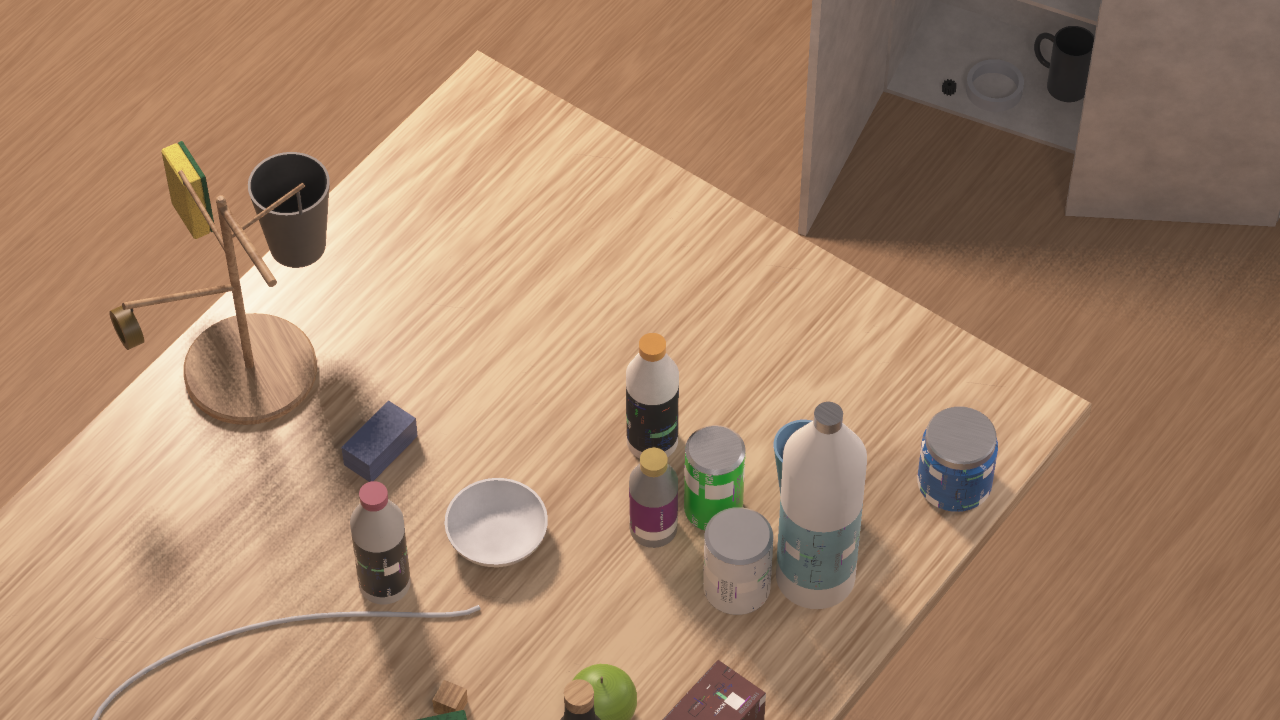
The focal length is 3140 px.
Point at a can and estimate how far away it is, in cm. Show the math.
Position in the image: (713, 473)
Opposite edges: (713, 515), (716, 425)
Span in the image = sqrt((716 - 713)**2 + (515 - 425)**2) = 90 px
Physical span ~ 10.3 cm
Depth = focal length * physical span / span in the image = 3140 * 10.3 / 90 = 359.4 cm
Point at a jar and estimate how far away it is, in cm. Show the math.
Position in the image: (957, 459)
Opposite edges: (949, 510), (965, 407)
Span in the image = sqrt((965 - 949)**2 + (510 - 407)**2) = 104 px
Physical span ~ 11.8 cm
Depth = focal length * physical span / span in the image = 3140 * 11.8 / 104 = 356.3 cm
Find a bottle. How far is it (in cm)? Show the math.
Position in the image: (820, 510)
Opposite edges: (780, 502), (861, 508)
Span in the image = sqrt((861 - 780)**2 + (508 - 502)**2) = 81 px
Physical span ~ 8.5 cm
Depth = focal length * physical span / span in the image = 3140 * 8.5 / 81 = 329.5 cm
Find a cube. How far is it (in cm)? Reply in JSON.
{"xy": [449, 698], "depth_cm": 334.7}
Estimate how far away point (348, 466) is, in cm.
355.2
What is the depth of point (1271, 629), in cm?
452.2
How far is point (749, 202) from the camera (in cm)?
499.0
